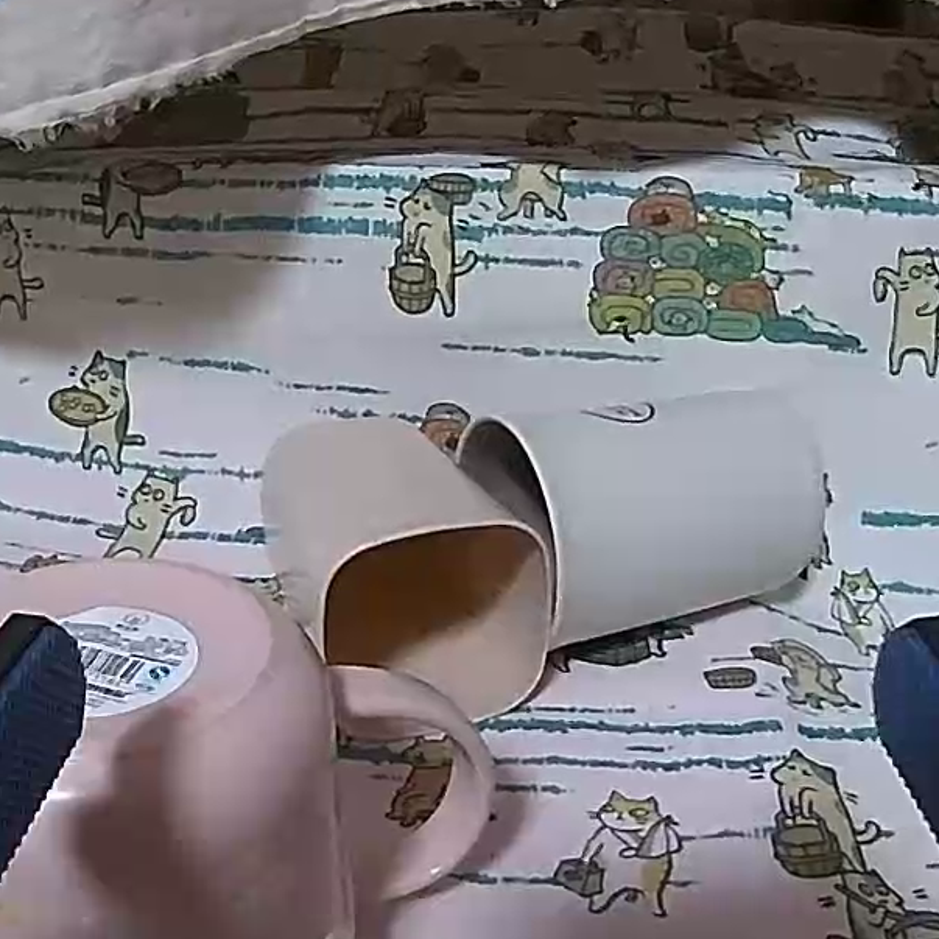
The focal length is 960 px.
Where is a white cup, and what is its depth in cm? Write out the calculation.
Pixel: (667, 506)
Opposite edges: (634, 402), (658, 620)
Size in the image = √((658 − 634)² + (620 − 402)²) = 219 px
True size ≈ 7.2 cm
Distance = focal length × true size / size in the image = 960 × 7.2 / 219 = 31.6 cm
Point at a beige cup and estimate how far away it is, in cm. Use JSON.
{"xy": [407, 570], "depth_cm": 32.6}
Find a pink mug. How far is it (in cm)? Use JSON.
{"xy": [165, 935], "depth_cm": 12.8}
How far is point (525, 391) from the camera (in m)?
0.38
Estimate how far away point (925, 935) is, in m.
0.18
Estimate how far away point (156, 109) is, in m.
0.47
